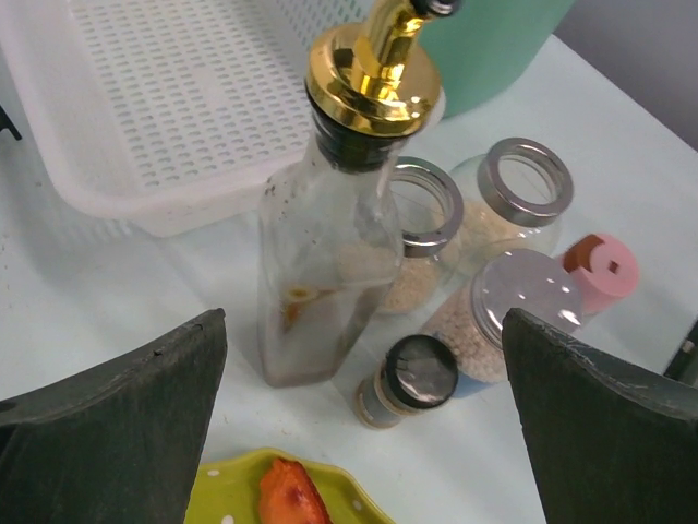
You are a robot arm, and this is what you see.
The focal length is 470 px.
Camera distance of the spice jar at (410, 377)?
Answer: Its depth is about 0.246 m.
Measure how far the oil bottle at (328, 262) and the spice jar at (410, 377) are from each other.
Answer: It comes to 0.105 m.
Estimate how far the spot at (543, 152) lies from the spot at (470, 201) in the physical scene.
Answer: Estimated: 0.065 m.
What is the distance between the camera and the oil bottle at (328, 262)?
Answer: 0.171 m.
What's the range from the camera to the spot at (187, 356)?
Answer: Somewhere near 0.119 m.
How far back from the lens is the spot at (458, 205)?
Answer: That's 0.306 m.
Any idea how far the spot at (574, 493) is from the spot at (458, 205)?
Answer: I'd say 0.227 m.
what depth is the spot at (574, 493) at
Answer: The camera is 0.097 m from the spot at (574, 493).
